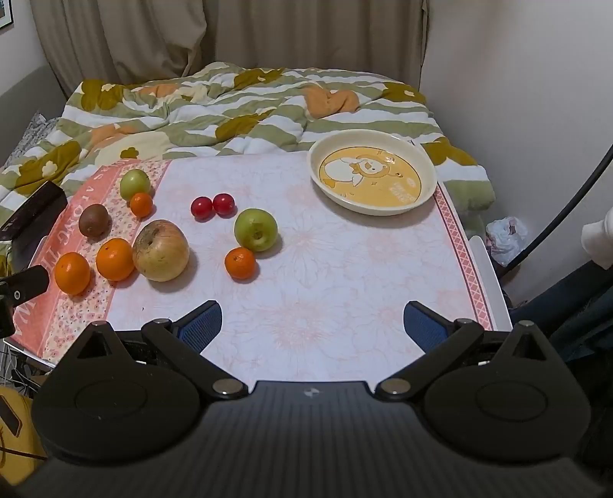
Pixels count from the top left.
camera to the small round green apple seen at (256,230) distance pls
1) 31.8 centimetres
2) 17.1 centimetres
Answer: 1
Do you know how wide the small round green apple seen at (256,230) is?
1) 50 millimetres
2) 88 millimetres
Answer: 1
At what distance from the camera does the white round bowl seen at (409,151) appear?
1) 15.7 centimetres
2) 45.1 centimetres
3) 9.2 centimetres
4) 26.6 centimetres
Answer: 2
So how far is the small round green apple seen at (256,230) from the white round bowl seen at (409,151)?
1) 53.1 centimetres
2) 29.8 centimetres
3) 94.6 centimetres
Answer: 2
